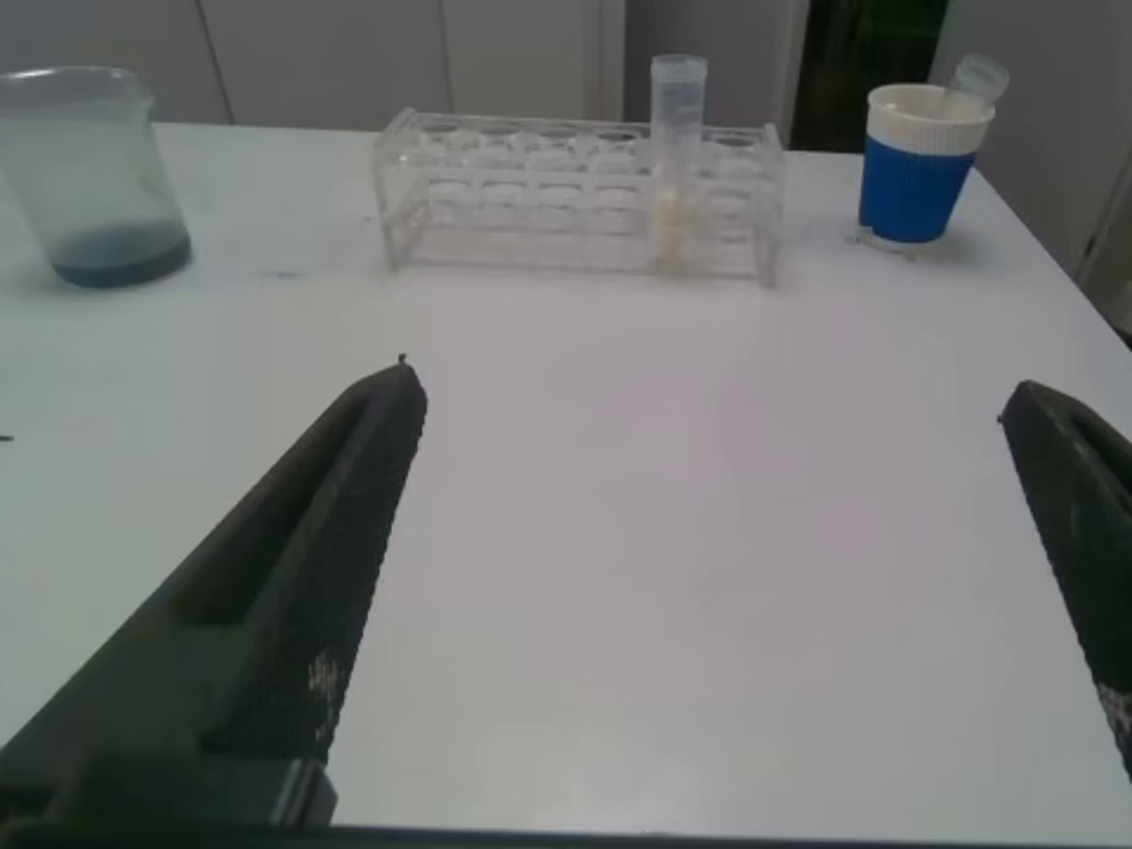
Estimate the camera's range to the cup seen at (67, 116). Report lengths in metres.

0.382 m.

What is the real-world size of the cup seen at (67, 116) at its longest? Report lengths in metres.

0.118 m.

